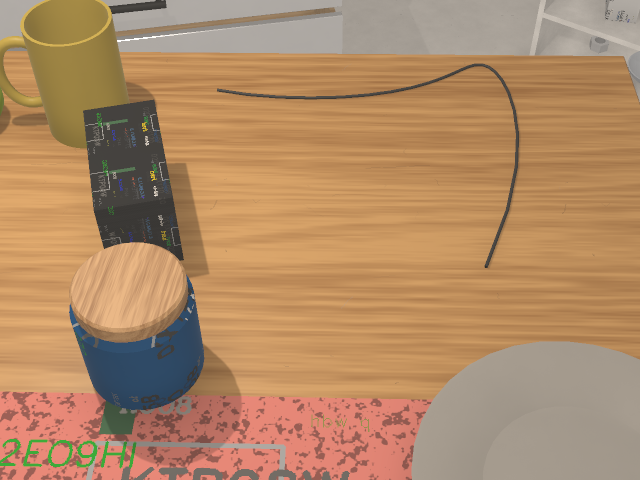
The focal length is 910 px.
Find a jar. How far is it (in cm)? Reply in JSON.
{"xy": [137, 325], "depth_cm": 58.8}
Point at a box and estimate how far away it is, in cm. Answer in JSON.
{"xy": [130, 177], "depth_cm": 71.4}
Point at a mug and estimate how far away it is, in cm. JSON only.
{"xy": [69, 65], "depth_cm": 77.9}
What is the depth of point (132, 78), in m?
0.920
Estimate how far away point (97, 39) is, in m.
0.777
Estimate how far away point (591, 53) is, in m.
2.086
